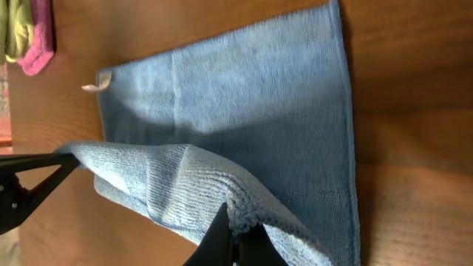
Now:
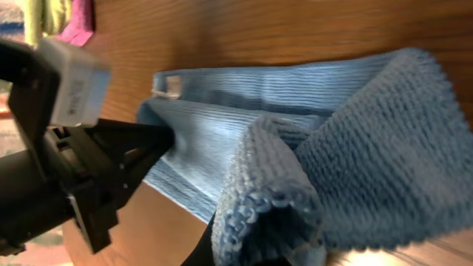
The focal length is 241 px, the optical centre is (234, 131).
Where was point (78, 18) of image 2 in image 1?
[40, 41]
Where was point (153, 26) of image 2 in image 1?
[101, 39]
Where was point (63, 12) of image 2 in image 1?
[25, 37]
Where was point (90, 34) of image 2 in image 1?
[51, 54]
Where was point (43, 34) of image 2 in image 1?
[7, 57]
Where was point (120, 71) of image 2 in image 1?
[77, 81]
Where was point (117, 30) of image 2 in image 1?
[74, 47]
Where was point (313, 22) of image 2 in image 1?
[194, 19]
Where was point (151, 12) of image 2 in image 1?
[99, 29]
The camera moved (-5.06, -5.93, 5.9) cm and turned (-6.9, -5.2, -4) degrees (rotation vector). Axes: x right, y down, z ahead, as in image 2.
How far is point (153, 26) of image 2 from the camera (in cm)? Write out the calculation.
In image 1: (101, 39)
Lens distortion: small
With the camera's turn undone = (101, 39) rotated by (6.9, 5.2, 4) degrees = (129, 0)
Disparity in y = 0 - 26 = -26 px
Pixels from centre = 0 - 131 = -131 px
Depth = (focal length * move down - pixels from centre * move ahead) / disparity = (241 * (-5.93) - (-131) * 5.9) / (-26) = (-1429.13 - (-772.9)) / (-26) = -656.23 / (-26) = 25.2 cm
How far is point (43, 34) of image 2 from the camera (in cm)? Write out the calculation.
In image 1: (7, 57)
Lens distortion: small
With the camera's turn undone = (7, 57) rotated by (6.9, 5.2, 4) degrees = (42, 16)
Disparity in y = 16 - 34 = -18 px
Pixels from centre = 16 - 131 = -115 px
Depth = (focal length * move down - pixels from centre * move ahead) / disparity = (241 * (-5.93) - (-115) * 5.9) / (-18) = (-1429.13 - (-678.5)) / (-18) = -750.63 / (-18) = 41.7 cm
